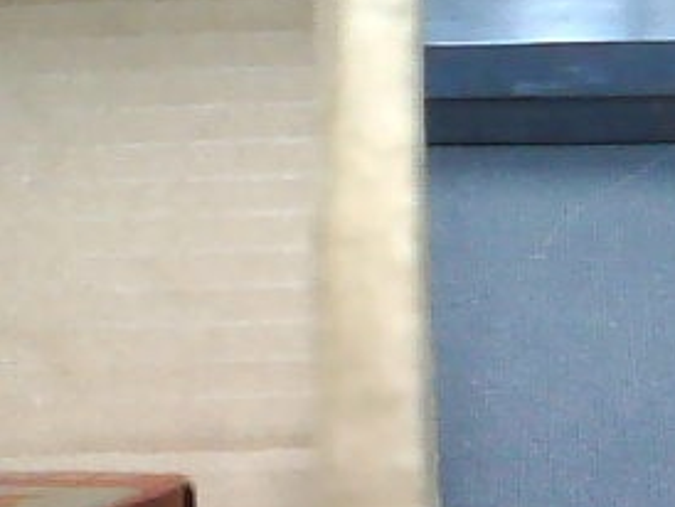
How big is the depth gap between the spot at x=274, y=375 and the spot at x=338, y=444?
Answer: 188 mm
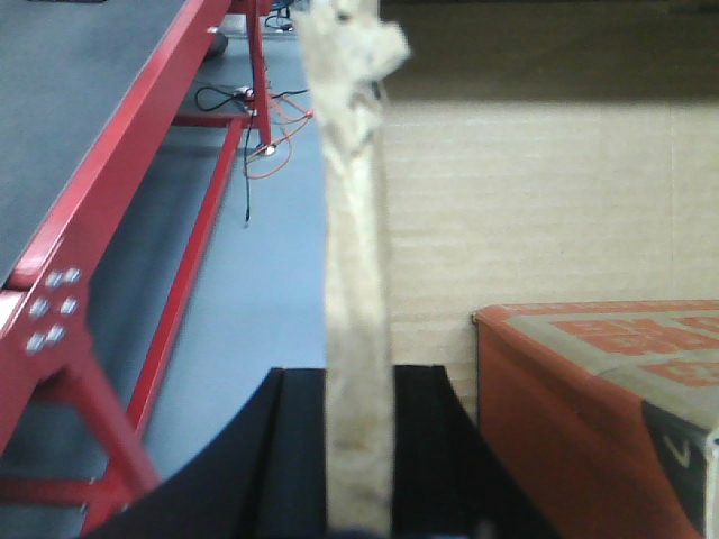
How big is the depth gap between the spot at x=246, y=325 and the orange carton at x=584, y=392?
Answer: 921 mm
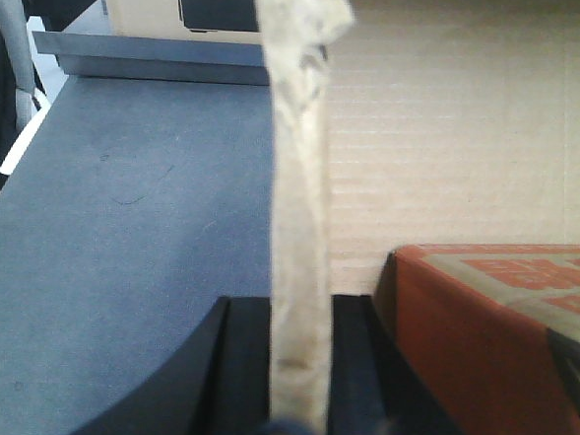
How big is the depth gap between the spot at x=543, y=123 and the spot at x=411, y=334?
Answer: 38 mm
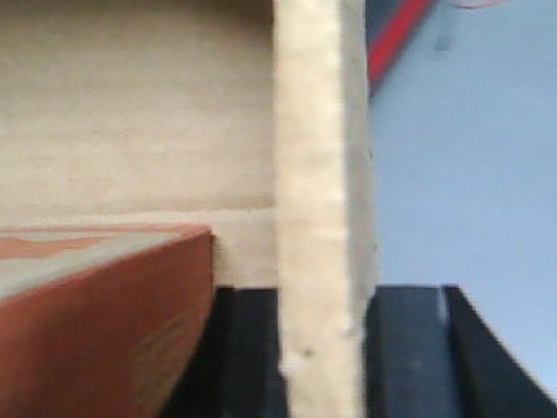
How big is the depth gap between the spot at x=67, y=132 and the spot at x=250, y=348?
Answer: 179 mm
